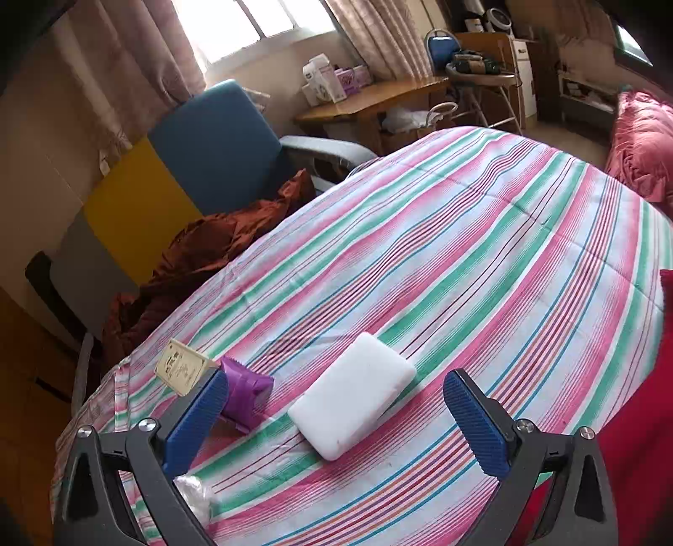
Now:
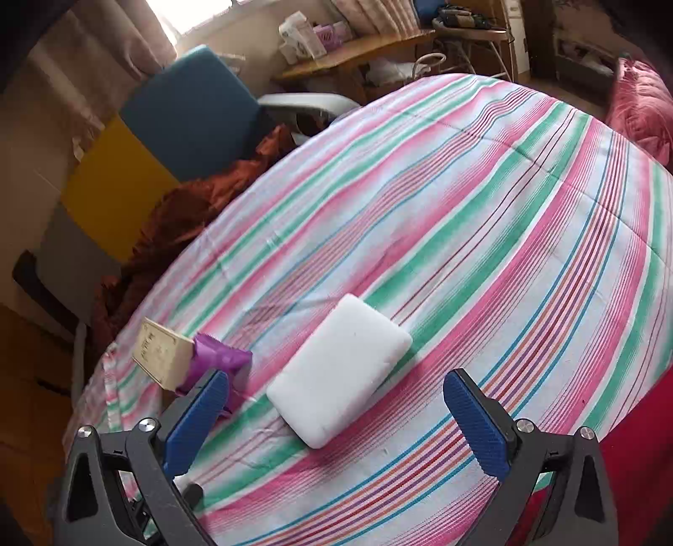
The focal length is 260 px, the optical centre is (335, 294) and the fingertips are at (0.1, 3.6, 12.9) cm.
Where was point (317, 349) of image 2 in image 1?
[335, 376]
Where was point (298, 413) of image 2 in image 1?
[315, 430]
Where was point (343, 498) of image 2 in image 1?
[350, 506]
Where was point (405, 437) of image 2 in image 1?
[407, 452]
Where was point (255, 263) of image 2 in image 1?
[279, 299]
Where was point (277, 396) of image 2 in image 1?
[297, 415]
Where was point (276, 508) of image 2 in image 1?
[287, 516]
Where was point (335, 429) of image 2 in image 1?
[348, 443]
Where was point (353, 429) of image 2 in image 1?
[362, 445]
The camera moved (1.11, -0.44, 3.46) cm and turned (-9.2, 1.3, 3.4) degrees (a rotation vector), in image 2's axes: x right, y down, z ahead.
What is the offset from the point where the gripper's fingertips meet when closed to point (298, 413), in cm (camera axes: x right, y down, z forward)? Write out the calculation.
Match in image 1: (315, 430)
Lens distortion: too large to triangulate
Depth by eye ≈ 15.6 cm
Right of the camera ≈ -2.4 cm
Down from the camera ≈ 7.8 cm
Offset = (right, down, depth) − fingertips = (-2.4, 7.8, 15.6) − (0.1, 3.6, 12.9) = (-2.5, 4.2, 2.7) cm
Between the fingers? no
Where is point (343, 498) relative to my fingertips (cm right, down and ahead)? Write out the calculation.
Match in image 1: (350, 506)
Lens distortion: too large to triangulate
Depth by eye ≈ 13.3 cm
Right of the camera ≈ 0.6 cm
Down from the camera ≈ 13.5 cm
Offset = (right, down, depth) − fingertips = (0.6, 13.5, 13.3) − (0.1, 3.6, 12.9) = (0.5, 9.9, 0.4) cm
Between the fingers? no
